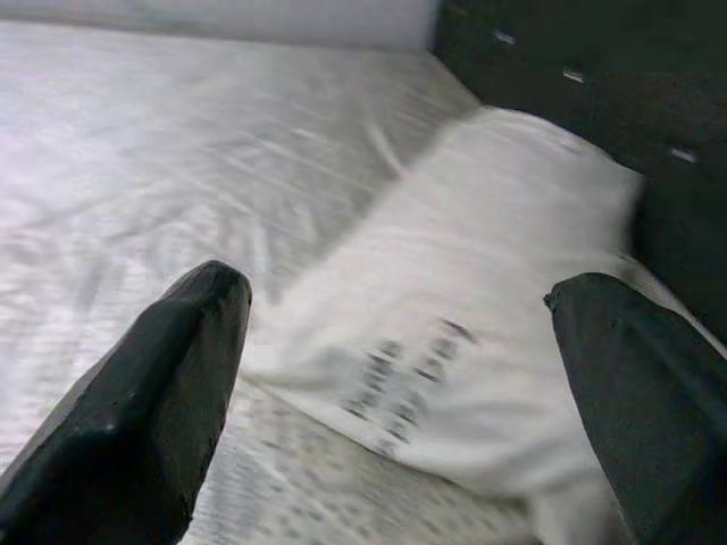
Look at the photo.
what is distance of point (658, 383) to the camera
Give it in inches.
2.7 inches.
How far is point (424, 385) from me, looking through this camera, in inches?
16.6 inches.
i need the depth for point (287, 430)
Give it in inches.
18.4 inches.
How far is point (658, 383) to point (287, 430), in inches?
17.3 inches.
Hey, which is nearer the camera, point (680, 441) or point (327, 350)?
Point (680, 441).
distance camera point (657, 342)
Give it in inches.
2.8 inches.
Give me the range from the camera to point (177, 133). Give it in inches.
34.3 inches.
